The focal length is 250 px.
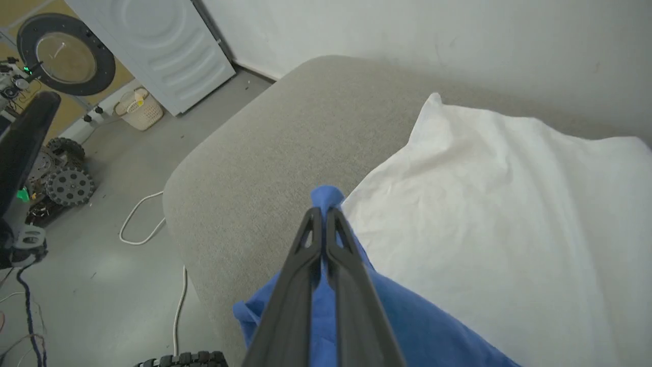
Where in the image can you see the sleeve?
(326, 197)

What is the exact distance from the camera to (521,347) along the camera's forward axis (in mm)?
166

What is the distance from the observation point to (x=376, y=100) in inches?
15.18

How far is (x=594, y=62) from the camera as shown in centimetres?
31.9

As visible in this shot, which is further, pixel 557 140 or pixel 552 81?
pixel 552 81

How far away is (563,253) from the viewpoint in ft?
0.624

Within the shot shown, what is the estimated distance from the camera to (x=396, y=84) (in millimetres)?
402

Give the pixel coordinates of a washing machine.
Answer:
(152, 46)

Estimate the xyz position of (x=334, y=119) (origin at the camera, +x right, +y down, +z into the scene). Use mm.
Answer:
(16, -95, 382)

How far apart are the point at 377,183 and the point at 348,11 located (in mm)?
515

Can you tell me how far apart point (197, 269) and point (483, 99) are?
449 millimetres

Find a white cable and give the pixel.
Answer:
(159, 226)

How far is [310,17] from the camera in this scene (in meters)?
0.710

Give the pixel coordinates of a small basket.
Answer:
[137,106]

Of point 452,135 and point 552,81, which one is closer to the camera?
point 452,135

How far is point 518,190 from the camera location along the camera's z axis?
0.229 metres

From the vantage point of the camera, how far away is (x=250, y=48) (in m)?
1.197

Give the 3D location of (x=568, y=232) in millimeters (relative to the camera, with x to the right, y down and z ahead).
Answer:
(201, 41, 198)

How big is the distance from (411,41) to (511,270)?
49.1 centimetres

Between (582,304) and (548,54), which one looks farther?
(548,54)

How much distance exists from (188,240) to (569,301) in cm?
42.9
